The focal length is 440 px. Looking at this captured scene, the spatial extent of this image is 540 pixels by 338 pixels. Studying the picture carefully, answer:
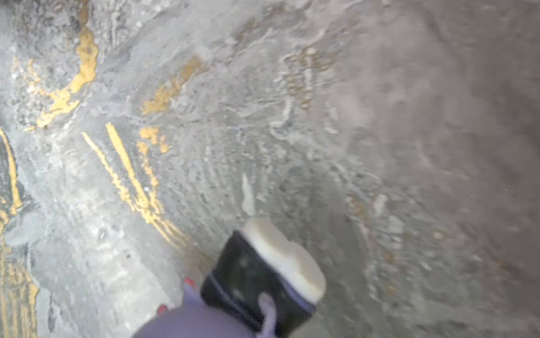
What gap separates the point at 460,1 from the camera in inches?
5.18

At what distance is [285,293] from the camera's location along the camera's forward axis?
9.2 cm

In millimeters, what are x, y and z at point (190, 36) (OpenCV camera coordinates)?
(-25, -38, 128)

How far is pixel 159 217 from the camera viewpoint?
13.4 centimetres

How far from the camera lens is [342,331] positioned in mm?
140

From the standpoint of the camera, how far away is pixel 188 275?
13.6 centimetres

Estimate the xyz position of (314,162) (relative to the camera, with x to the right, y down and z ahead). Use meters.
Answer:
(0.012, -0.002, 0.134)

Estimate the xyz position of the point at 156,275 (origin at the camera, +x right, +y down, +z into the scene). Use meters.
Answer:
(-0.036, 0.030, 0.136)

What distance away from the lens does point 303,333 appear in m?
0.140

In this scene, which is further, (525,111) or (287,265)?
(525,111)

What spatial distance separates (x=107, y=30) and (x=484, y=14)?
11.1 cm

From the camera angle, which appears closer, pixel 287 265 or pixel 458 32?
pixel 287 265

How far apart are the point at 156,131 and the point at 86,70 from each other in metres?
0.029

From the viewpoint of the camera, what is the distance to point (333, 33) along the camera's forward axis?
0.429ft

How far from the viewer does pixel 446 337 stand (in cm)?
14.2

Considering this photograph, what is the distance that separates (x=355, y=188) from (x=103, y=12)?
9.2 cm

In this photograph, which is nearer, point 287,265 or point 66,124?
point 287,265

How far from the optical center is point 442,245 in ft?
0.455

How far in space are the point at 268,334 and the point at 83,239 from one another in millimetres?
75

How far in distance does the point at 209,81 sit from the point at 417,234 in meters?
0.074

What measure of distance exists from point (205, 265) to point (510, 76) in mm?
102
